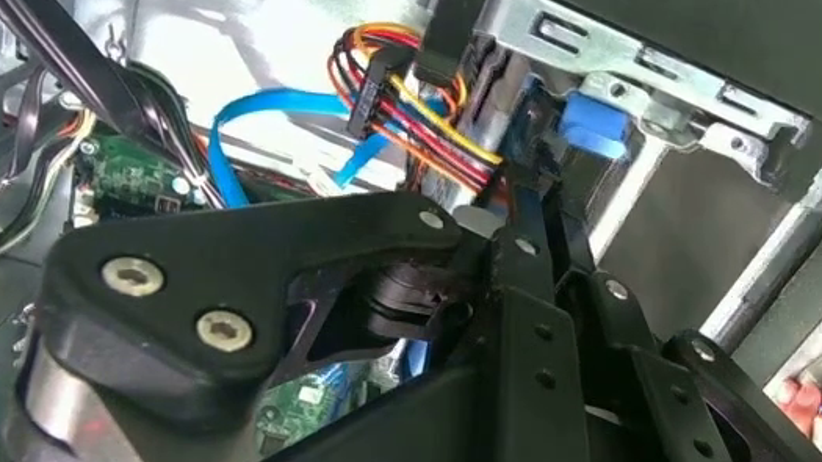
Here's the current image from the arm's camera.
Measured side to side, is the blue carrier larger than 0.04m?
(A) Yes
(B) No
B
